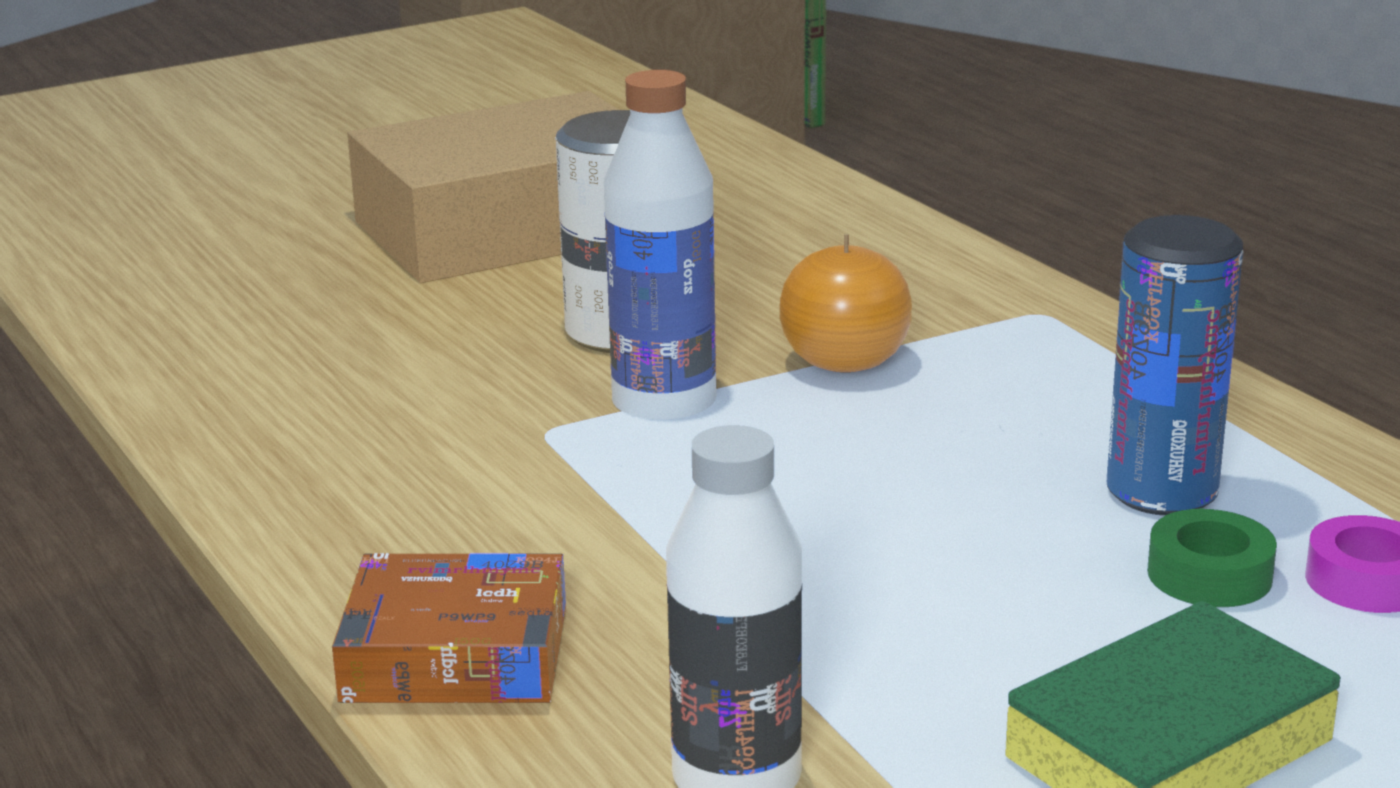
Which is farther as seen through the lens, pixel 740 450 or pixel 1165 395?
pixel 1165 395

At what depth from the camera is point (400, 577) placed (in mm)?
912

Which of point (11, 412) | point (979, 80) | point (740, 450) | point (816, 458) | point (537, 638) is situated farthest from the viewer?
point (979, 80)

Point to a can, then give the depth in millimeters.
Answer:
(1173,363), 968 millimeters

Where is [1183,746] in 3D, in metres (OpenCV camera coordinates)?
(0.178, 0.130, 0.786)

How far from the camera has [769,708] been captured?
31.22 inches

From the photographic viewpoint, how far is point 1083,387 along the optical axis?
1.134m

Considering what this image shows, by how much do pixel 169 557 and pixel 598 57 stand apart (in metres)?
1.038

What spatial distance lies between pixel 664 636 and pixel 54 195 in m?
0.701

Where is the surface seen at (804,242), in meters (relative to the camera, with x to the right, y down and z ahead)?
(0.065, -0.094, 1.330)

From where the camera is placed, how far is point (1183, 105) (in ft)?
12.752

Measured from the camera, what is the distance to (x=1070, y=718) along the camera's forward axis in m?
0.803

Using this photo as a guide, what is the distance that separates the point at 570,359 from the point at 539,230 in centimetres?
15.1

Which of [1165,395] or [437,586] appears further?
[1165,395]

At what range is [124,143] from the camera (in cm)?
152.5

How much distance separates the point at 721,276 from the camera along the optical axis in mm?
1282

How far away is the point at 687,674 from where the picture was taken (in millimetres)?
792

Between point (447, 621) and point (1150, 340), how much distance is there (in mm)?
342
